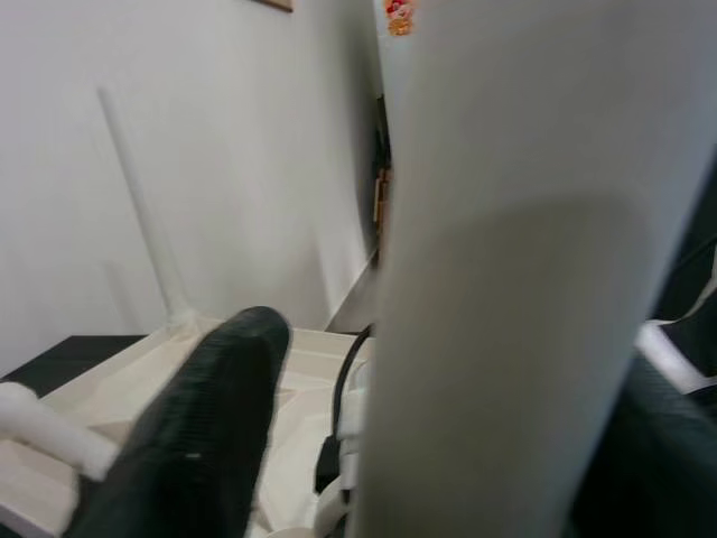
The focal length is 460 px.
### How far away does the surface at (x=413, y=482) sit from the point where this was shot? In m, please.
0.064 m

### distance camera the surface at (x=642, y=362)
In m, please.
0.066 m

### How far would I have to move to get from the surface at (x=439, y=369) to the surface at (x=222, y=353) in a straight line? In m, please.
0.036 m

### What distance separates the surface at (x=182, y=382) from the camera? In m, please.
0.068 m

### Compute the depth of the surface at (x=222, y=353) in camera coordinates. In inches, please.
2.9 in

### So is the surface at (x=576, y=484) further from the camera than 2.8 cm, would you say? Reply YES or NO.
YES

